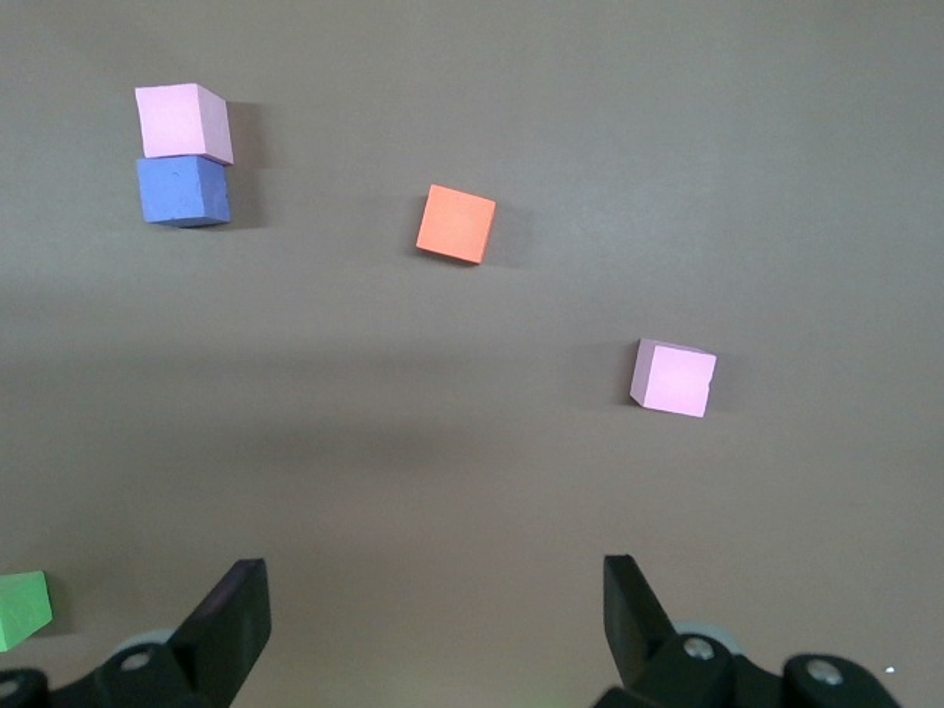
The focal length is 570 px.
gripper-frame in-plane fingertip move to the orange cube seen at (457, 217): left 0.002 m, up 0.145 m
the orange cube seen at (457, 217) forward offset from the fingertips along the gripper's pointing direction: 0.387 m
